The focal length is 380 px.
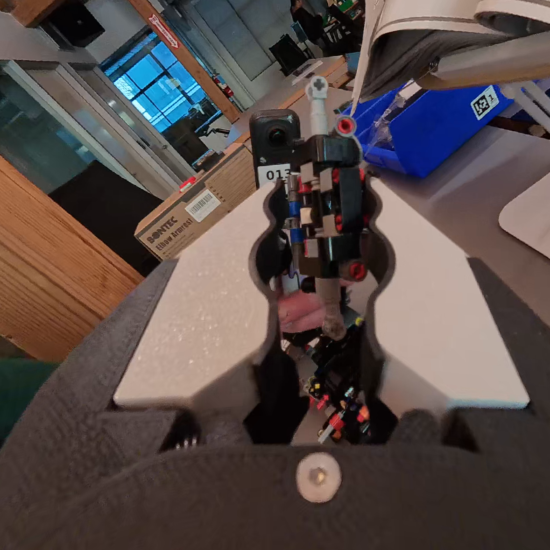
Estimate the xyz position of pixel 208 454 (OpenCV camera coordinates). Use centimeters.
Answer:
(-0.8, 2.4, 5.8)

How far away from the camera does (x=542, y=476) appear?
54mm

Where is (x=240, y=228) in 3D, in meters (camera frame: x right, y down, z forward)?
(-0.009, -0.014, 0.104)

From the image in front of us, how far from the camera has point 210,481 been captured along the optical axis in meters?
0.055

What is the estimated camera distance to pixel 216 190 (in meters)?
0.774

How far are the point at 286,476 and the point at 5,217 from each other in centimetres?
80.2

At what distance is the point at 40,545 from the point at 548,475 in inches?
2.57

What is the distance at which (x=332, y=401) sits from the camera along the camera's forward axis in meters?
0.317

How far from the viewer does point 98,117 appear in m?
4.871

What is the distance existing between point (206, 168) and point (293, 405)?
1.864ft

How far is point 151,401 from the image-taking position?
2.73 inches

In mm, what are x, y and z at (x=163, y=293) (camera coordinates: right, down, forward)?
(-24, 3, 88)

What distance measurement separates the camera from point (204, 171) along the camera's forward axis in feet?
2.643

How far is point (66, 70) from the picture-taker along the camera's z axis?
468.4 cm

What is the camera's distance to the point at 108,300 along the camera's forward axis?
0.790 metres
